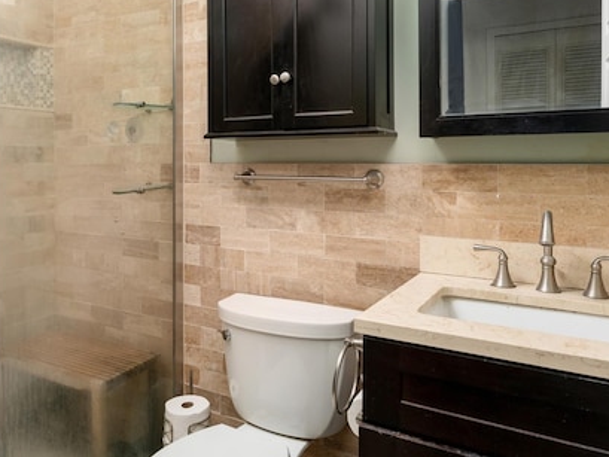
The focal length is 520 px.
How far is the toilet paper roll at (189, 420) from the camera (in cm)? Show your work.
Edges: (175, 396), (175, 441)
True size ≈ 15.7 cm
Size in pixels = 441 − 396 = 45 px
Distance from the camera = focal length × true size ÷ size in pixels = 520 × 15.7 ÷ 45 = 181.4 cm
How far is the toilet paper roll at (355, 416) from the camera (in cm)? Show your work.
Edges: (361, 390), (357, 437)
True size ≈ 13.1 cm
Size in pixels = √((361 − 357)² + (437 − 390)²) = 47 px
Distance from the camera = focal length × true size ÷ size in pixels = 520 × 13.1 ÷ 47 = 144.9 cm
